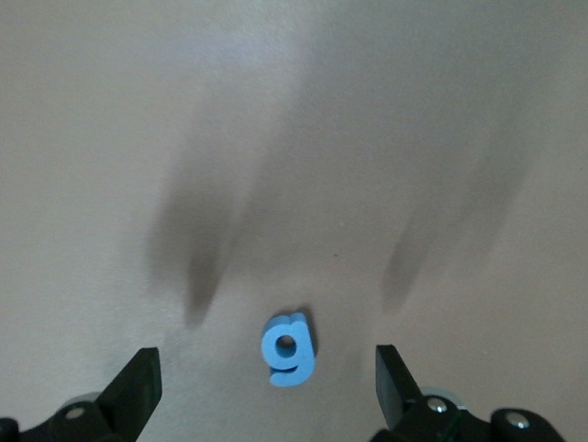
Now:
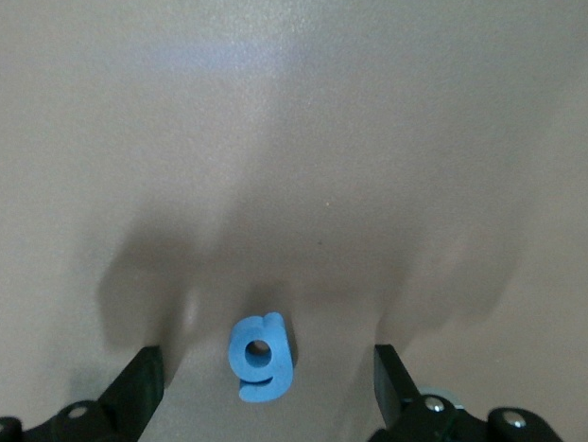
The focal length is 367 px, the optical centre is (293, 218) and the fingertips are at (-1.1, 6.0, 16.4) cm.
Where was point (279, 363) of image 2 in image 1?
[303, 354]
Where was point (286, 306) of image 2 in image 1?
[308, 307]
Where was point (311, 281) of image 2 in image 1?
[329, 287]
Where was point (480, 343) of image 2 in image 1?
[473, 340]
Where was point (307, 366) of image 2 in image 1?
[326, 357]
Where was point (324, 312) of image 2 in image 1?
[340, 313]
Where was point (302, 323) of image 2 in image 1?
[322, 321]
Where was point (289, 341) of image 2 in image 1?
[311, 336]
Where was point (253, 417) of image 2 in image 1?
[281, 400]
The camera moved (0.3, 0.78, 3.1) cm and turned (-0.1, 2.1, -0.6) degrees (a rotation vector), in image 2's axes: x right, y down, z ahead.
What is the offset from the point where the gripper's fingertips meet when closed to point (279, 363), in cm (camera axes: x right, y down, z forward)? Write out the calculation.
Same point in image 1: (303, 354)
Lens distortion: small
With the camera's turn undone = (303, 354) rotated by (0.1, -2.1, 0.6) degrees = (288, 353)
Shift in y = 353 − 363 = -10 px
Pixels from centre = 353 − 218 = 135 px
Depth = (focal length × move down − pixels from centre × move ahead) / shift = (367 × 0.78 − 135 × 3.1) / (-10) = (286.26 − 418.5) / (-10) = -132.24 / (-10) = 13.2 cm
Right of the camera = (x − centre x) × depth / focal length = (279 − 293) × 13.2 / 367 = -0.5 cm
Down from the camera = (y − centre y) × depth / focal length = (363 − 218) × 13.2 / 367 = 5.2 cm
From the fingertips = (right, down, depth) − fingertips = (-0.5, 5.2, 13.2) − (-1.1, 6.0, 16.4) = (0.6, -0.8, -3.2) cm
If I closed now, would that point be between the fingertips? maybe
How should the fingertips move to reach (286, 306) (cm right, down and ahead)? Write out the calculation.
Same point in image 1: (308, 307)
Lens distortion: small
With the camera's turn undone = (308, 307) rotated by (0.1, -2.1, 0.6) degrees = (294, 306)
Shift in x = 294 − 286 = 8 px, too small to triangulate
Estimated depth ≈ 14.6 cm
Right of the camera = (x − centre x) × depth / focal length = (286 − 293) × 14.6 / 367 = -0.3 cm
Down from the camera = (y − centre y) × depth / focal length = (306 − 218) × 14.6 / 367 = 3.5 cm
From the fingertips = (right, down, depth) − fingertips = (-0.3, 3.5, 14.6) − (-1.1, 6.0, 16.4) = (0.8, -2.5, -1.8) cm
If I closed now, would that point be between the fingertips? no
